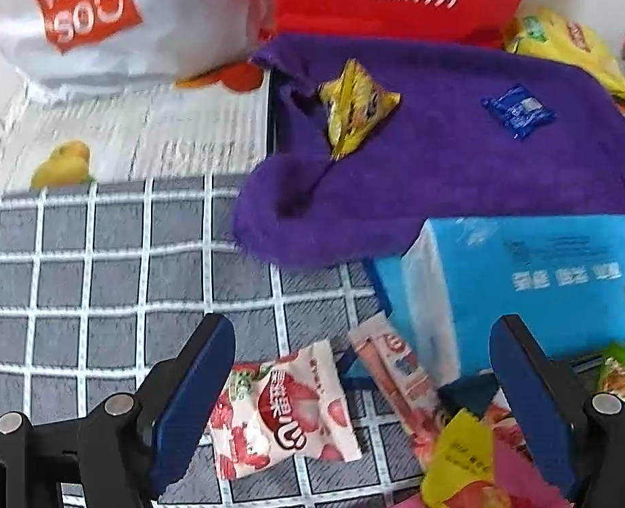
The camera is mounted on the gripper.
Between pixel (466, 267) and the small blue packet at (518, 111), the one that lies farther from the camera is the small blue packet at (518, 111).
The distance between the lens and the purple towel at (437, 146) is 31.4 cm.
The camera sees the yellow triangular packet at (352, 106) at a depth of 27.7 cm.
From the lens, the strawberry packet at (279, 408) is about 19.9 cm away.
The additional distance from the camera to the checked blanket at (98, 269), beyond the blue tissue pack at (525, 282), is 5.4 cm.
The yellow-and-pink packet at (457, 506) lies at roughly 13.8 cm from the camera.
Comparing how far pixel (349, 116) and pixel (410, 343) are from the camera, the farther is pixel (349, 116).
